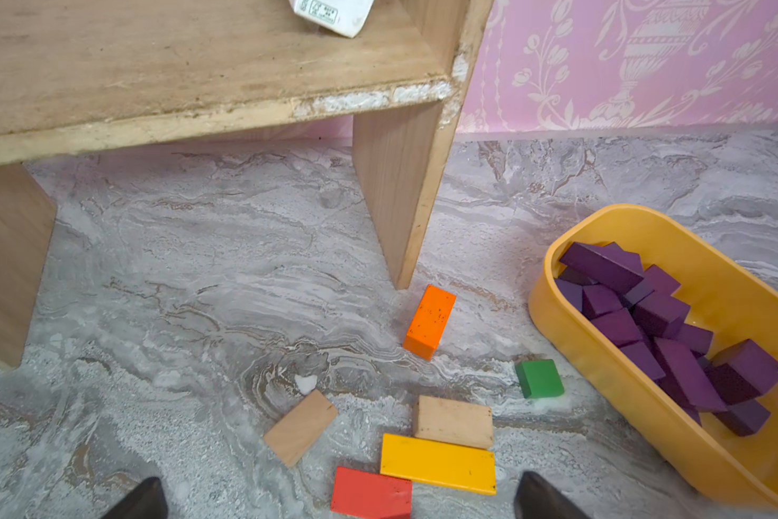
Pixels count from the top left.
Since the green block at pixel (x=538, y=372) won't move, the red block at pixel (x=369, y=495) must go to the right in the image to meet it.
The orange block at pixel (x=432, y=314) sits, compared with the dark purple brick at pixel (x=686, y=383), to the left in the photo.
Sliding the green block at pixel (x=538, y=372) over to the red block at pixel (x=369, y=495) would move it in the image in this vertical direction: down.
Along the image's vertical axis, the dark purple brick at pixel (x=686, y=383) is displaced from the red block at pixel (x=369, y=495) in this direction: up.
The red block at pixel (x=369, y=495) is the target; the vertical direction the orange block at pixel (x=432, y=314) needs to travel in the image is down.
